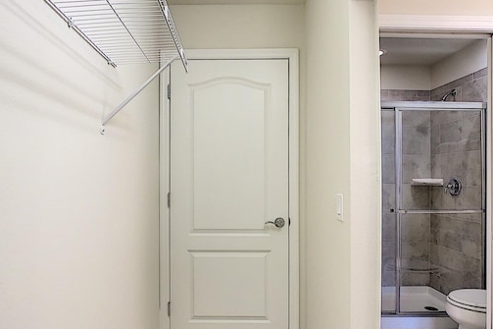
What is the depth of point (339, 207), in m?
1.748
